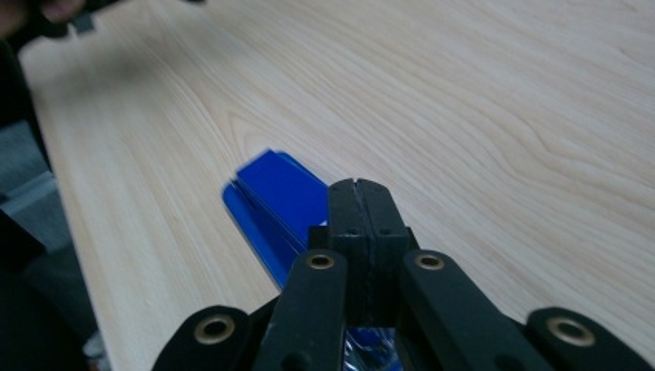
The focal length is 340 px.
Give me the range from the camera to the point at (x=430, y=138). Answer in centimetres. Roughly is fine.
It's roughly 21 centimetres from the lens.
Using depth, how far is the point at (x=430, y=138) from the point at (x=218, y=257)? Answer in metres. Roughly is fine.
Close to 0.14 metres.
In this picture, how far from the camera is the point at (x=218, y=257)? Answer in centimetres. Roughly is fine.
Looks like 19 centimetres.
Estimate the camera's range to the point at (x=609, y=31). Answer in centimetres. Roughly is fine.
About 24 centimetres.
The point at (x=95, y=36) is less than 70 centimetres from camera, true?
yes
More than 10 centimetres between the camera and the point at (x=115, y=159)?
yes
